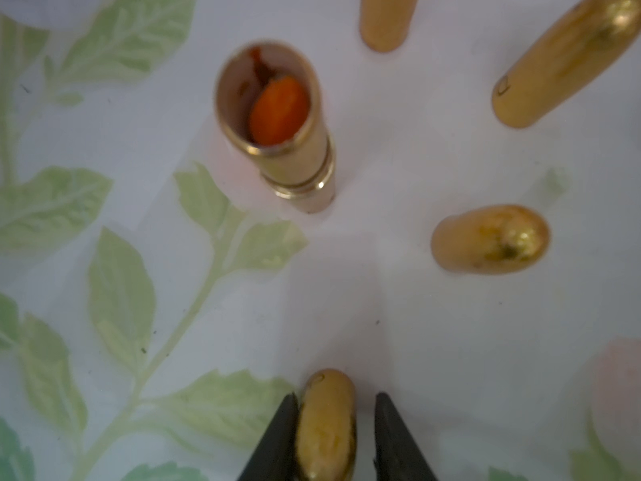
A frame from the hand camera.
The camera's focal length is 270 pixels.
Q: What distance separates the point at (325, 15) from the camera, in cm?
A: around 10.0 cm
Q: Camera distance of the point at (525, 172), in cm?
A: around 9.2 cm
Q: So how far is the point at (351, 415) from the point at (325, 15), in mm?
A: around 126 mm
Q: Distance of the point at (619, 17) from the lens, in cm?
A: around 5.8 cm
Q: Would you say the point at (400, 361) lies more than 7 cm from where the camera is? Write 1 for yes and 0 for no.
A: 1
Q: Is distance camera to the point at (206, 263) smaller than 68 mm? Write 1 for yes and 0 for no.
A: 0
